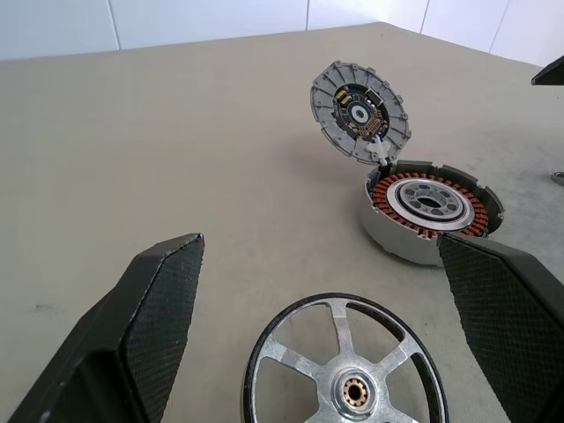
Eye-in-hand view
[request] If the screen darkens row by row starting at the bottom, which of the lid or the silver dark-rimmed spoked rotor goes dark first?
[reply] The silver dark-rimmed spoked rotor.
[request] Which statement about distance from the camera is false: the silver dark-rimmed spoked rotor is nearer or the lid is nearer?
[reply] The lid is nearer.
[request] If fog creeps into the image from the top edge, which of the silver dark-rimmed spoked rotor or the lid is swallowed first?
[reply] The lid.
